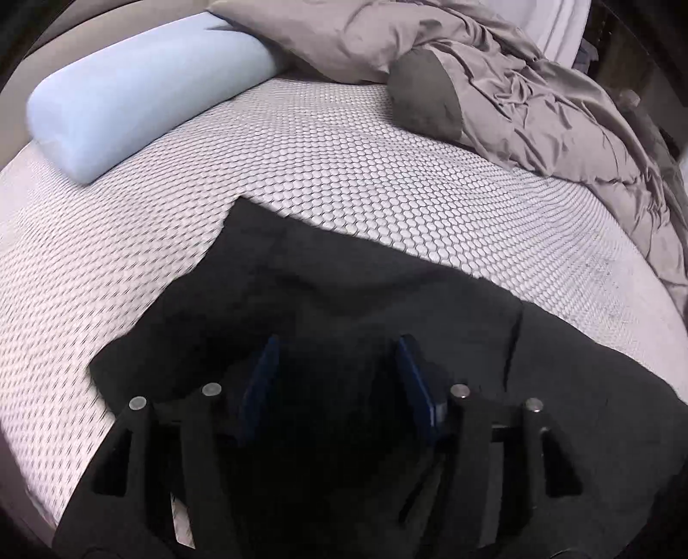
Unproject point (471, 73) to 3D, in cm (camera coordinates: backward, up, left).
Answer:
(-32.6, 36.2, -24.2)

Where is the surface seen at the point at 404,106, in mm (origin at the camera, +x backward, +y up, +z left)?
(-330, 251, -103)

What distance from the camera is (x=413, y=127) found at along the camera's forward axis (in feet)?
1.099

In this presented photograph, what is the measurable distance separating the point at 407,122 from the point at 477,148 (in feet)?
0.363

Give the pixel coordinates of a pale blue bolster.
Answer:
[142, 82]

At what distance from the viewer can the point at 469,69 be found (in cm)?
32.7

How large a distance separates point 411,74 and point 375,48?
132 mm

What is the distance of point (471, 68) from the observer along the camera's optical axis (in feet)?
1.088

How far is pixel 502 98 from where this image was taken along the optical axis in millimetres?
327

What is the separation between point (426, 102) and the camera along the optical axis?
1.035 feet

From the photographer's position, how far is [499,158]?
323 millimetres

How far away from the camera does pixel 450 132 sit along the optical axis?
1.043 ft

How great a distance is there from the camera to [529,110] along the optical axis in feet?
1.021
